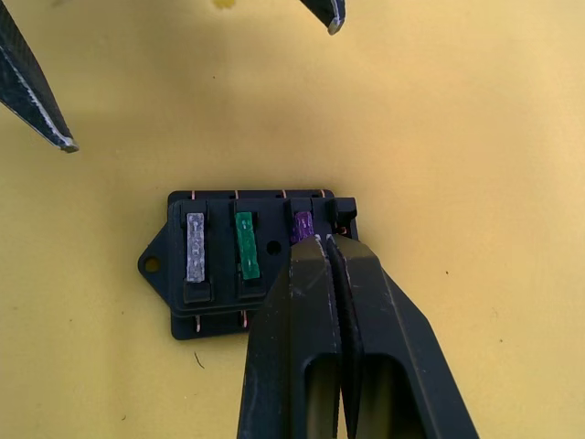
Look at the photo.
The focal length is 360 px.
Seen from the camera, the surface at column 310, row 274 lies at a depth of 7.1 centimetres.
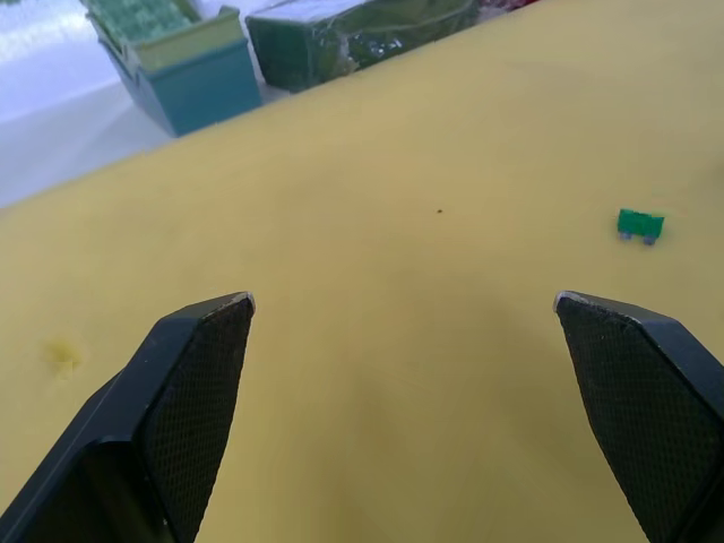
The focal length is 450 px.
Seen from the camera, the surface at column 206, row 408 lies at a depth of 7.4 centimetres.
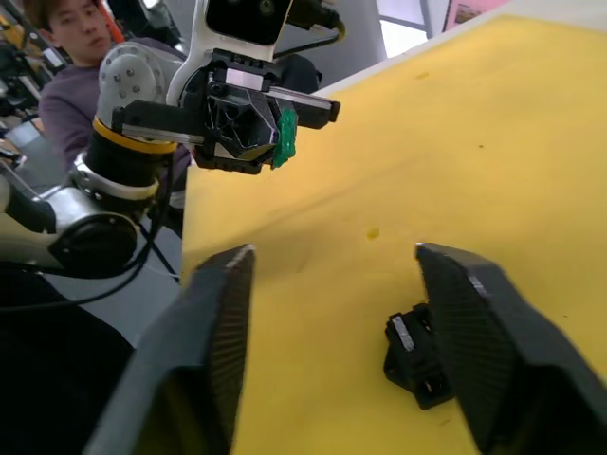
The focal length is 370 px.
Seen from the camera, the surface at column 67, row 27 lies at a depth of 85.8 centimetres.
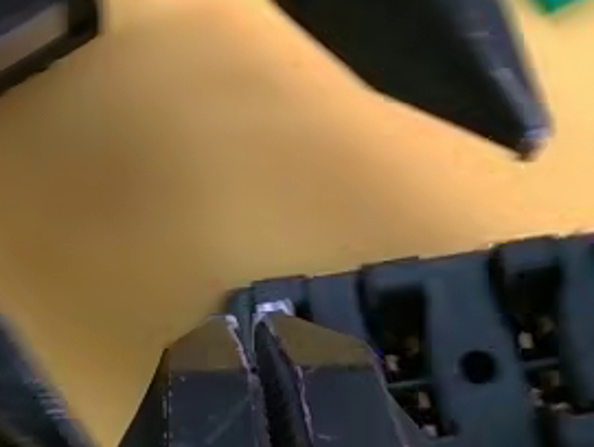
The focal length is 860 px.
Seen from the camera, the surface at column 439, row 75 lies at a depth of 13.1 centimetres.
